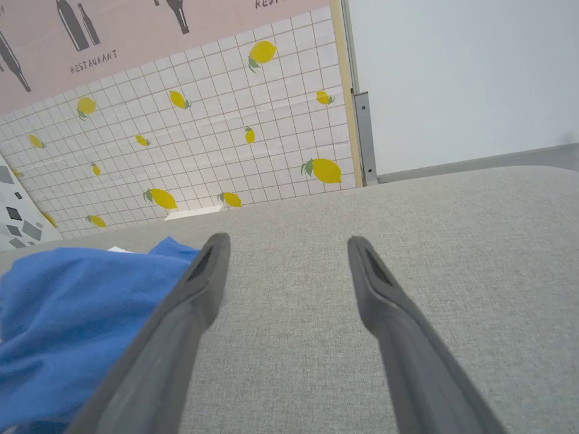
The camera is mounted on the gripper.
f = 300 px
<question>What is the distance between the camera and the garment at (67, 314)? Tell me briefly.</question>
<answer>Relative to the camera, the garment at (67, 314) sits at a depth of 173 mm.</answer>
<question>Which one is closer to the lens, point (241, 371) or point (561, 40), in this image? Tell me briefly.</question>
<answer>Between point (561, 40) and point (241, 371), the nearer to the camera turns out to be point (241, 371).</answer>
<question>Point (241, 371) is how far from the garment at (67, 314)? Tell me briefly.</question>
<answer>Taking depth into account, the garment at (67, 314) and point (241, 371) are 119 mm apart.</answer>
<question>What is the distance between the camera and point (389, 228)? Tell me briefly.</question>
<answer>Measured from the camera, point (389, 228) is 315 mm away.</answer>
